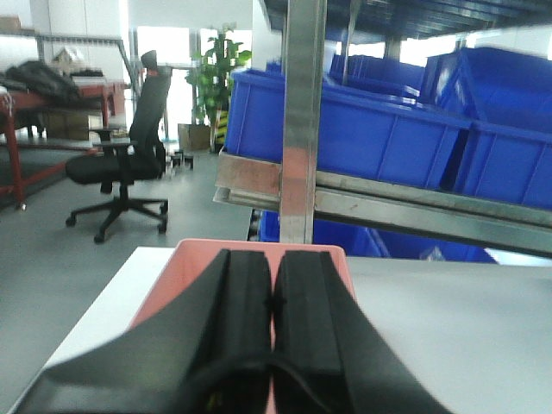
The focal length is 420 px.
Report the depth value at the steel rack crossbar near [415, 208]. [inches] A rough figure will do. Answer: 32
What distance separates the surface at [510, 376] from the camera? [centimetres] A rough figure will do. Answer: 52
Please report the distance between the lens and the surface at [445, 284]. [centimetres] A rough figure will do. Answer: 71
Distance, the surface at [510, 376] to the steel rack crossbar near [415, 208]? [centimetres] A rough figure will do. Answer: 36
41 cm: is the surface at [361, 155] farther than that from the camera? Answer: Yes.
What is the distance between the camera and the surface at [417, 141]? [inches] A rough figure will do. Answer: 33
